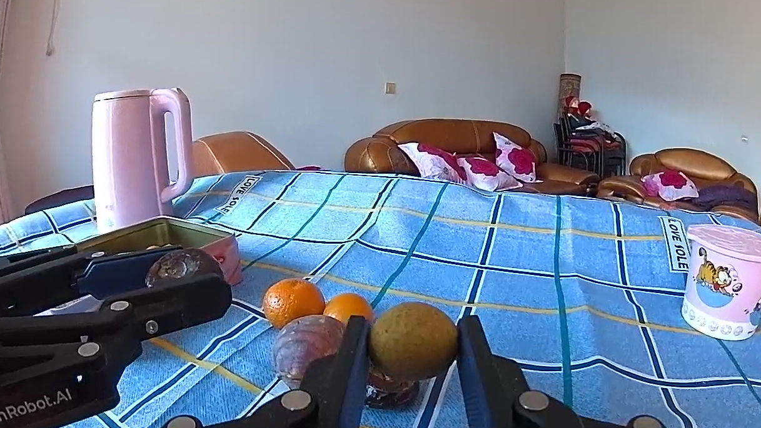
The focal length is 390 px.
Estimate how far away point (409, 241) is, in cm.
43.0
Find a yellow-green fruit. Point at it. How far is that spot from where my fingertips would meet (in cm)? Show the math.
Where the fingertips would meet: at (412, 333), depth ≈ 12.9 cm
Yellow-green fruit: at (413, 339), depth ≈ 10.6 cm
Forward = object depth - fingertip depth = 10.6 - 12.9 = -2.3 cm
Right of the fingertips ≈ 0.0 cm
Down from the fingertips ≈ -0.5 cm
Distance = sqrt(forward^2 + right^2 + down^2) = sqrt((-2.3)^2 + 0.0^2 + (-0.5)^2) = 2.4 cm
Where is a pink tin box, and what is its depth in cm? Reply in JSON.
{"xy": [733, 263], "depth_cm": 22.9}
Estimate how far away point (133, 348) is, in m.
0.095
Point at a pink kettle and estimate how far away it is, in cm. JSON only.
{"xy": [132, 184], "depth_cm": 45.6}
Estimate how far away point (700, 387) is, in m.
0.192
